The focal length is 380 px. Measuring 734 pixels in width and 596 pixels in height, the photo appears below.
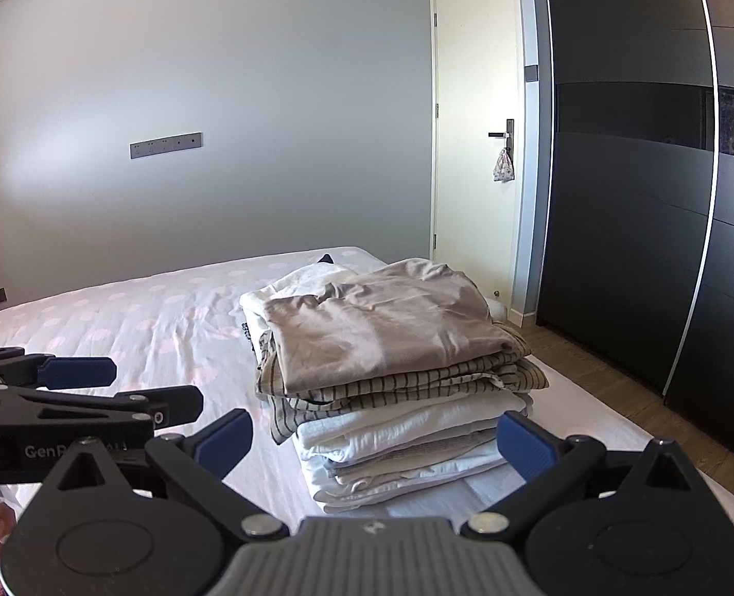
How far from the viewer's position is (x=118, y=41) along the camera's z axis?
1.554 meters

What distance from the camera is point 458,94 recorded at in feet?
7.609

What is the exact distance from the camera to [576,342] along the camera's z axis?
1.907 metres

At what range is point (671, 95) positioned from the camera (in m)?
1.047

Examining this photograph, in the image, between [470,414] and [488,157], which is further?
[488,157]

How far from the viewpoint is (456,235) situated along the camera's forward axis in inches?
106.66

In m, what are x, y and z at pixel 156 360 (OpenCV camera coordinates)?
(-0.430, 0.121, 0.696)

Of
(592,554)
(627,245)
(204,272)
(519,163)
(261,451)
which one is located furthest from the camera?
(519,163)

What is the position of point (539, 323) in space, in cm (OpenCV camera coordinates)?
(107.2, 15.0, 222.9)

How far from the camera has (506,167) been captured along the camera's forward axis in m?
2.173

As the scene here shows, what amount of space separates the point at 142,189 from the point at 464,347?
220.6cm

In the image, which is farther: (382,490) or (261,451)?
(261,451)

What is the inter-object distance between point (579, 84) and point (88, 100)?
2750 millimetres

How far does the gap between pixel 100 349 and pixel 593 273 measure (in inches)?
80.72

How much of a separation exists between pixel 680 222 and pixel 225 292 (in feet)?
5.645

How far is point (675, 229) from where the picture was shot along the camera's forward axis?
120.3cm

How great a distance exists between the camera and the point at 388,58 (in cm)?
219.4

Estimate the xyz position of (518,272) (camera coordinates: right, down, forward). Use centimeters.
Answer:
(93.6, -16.6, 226.4)

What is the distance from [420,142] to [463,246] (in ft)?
2.602

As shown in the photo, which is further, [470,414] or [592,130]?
[592,130]

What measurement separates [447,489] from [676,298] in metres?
1.489

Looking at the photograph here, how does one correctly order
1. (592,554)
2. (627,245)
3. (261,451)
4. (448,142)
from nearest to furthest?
(592,554) < (261,451) < (627,245) < (448,142)

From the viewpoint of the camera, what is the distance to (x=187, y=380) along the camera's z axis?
0.631 metres
